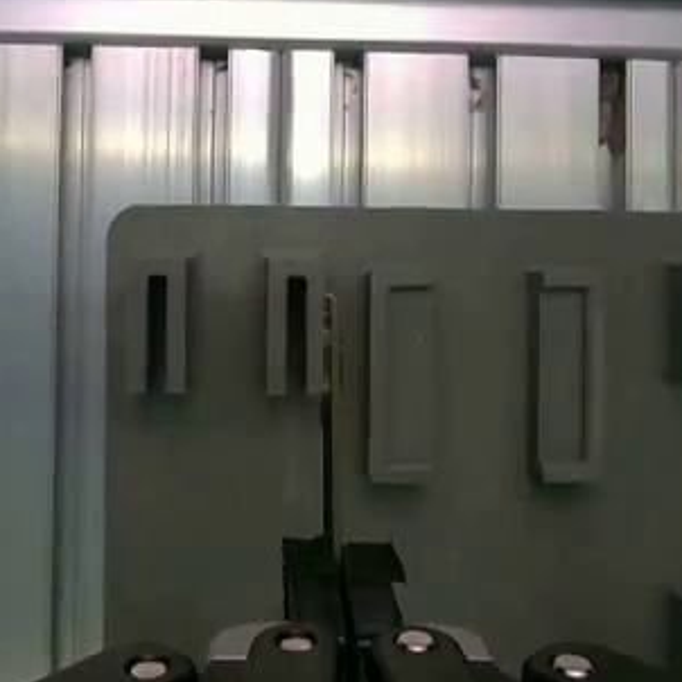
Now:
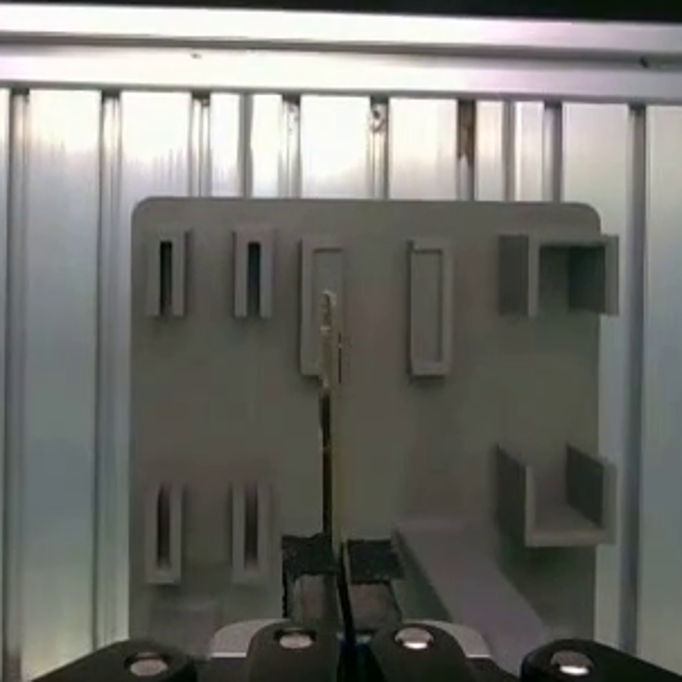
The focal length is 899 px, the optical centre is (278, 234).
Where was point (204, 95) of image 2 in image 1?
[219, 54]
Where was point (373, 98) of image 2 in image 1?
[473, 57]
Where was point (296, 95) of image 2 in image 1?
[357, 53]
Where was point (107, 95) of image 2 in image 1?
[72, 53]
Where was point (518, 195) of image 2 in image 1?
out of view
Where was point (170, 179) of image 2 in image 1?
[167, 178]
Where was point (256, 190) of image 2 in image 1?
[296, 196]
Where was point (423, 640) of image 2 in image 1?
on the gripper
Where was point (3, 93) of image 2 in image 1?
out of view
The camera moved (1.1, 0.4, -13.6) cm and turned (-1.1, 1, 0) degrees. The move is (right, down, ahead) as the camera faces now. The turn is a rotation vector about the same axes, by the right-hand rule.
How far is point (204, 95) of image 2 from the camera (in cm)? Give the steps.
Same point in image 1: (219, 54)
Lens distortion: small
Corrected for the turn = (219, 54) rotated by (1.1, -1, 0) degrees = (203, 36)
Shift in y = 36 - 95 = -59 px
Pixels from centre = 36 - 234 = -198 px
Depth = (focal length * move down - pixels from centre * move ahead) / shift = (899 * 0.4 - (-198) * (-13.6)) / (-59) = (359.6 - 2692.8) / (-59) = -2333.2 / (-59) = 39.5 cm
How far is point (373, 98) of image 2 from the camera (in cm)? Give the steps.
Same point in image 1: (473, 57)
Lens distortion: small
Corrected for the turn = (473, 57) rotated by (1.1, -1, 0) degrees = (457, 40)
Shift in x = 457 - 373 = 84 px
Pixels from centre = 457 - 278 = 179 px
Depth = (focal length * move right - pixels from centre * move ahead) / shift = (899 * 1.1 - 179 * (-13.6)) / 84 = (988.9 - (-2434.4)) / 84 = 3423.3 / 84 = 40.8 cm
